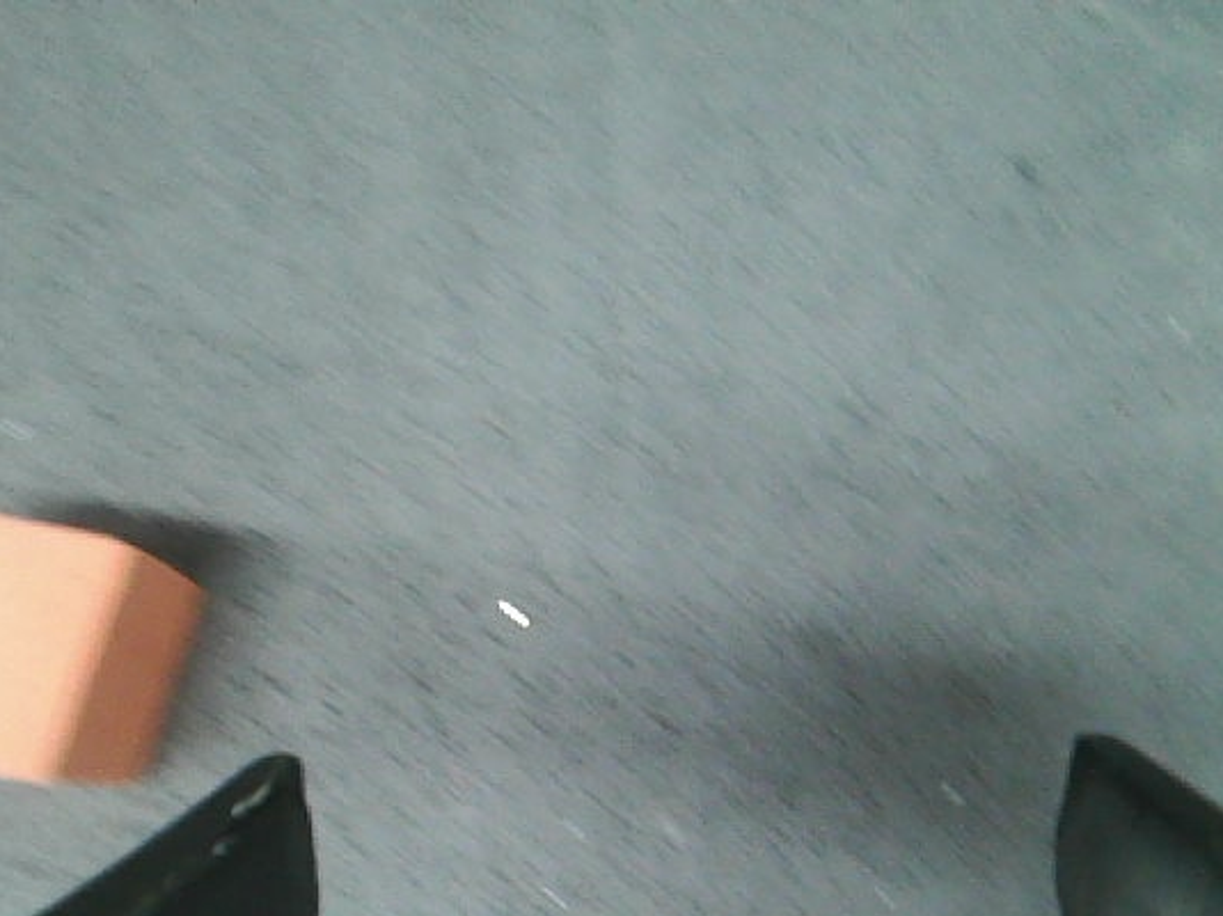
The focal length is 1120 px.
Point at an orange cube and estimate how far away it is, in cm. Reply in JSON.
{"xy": [79, 624], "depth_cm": 27.0}
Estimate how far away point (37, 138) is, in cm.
36.5
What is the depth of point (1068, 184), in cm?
40.8
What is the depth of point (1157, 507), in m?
0.38
